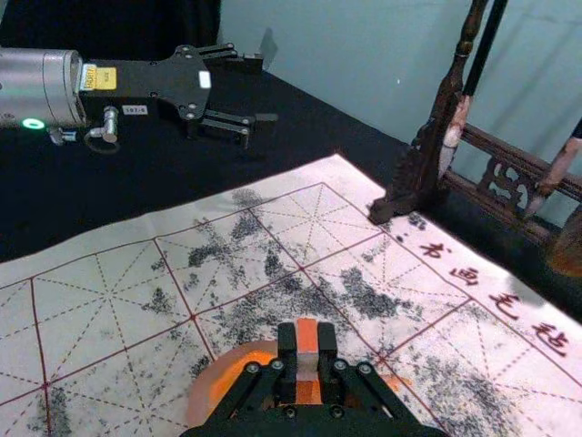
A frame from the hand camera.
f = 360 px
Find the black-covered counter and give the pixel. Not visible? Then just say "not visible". (301, 124)
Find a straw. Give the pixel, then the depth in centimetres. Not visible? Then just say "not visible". not visible
